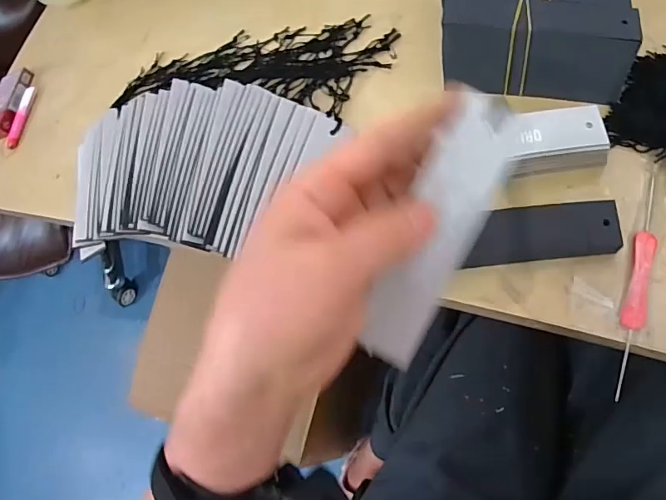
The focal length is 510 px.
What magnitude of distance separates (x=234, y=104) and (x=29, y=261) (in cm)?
77.9

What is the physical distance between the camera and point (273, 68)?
0.413 metres

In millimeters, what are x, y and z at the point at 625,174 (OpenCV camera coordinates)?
(192, -59, 304)

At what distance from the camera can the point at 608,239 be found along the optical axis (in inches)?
10.83

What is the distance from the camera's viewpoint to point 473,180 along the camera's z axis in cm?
21.5

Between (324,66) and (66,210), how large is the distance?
0.272 meters

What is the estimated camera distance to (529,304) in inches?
11.57

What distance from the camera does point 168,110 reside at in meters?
0.407

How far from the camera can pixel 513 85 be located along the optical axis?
1.094 feet

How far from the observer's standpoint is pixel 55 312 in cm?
127.7

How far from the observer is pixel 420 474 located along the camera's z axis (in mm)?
402

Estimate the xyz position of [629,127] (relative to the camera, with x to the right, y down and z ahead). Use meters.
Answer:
(0.202, -0.096, 0.313)

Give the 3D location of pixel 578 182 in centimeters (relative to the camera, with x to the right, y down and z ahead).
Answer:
(16.0, -5.0, 31.2)

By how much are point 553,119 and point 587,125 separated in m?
0.022

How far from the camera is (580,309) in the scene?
284mm
